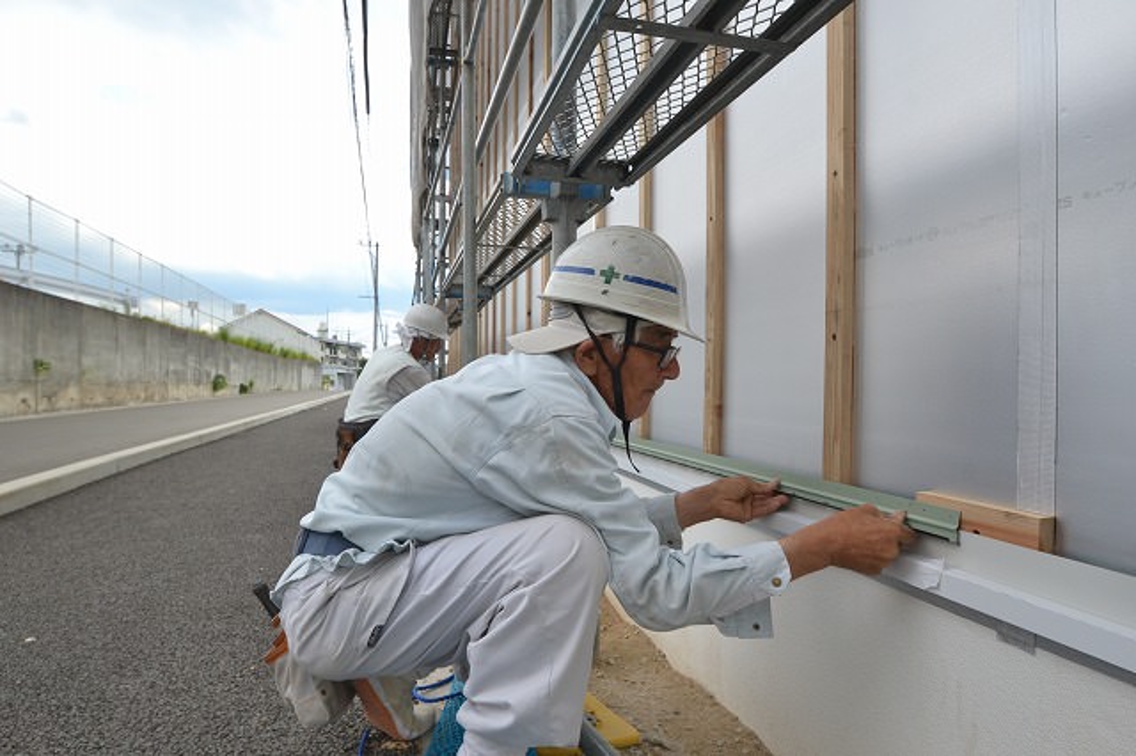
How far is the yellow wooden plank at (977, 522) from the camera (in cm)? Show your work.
Edge pixels: (915, 498), (1056, 528)
Physical span ≈ 31.6 cm
Span in pixels = √((1056 − 915)² + (528 − 498)²) = 144 px
Focal length ≈ 660 px
Depth = focal length × physical span ÷ span in pixels = 660 × 31.6 ÷ 144 = 144.8 cm
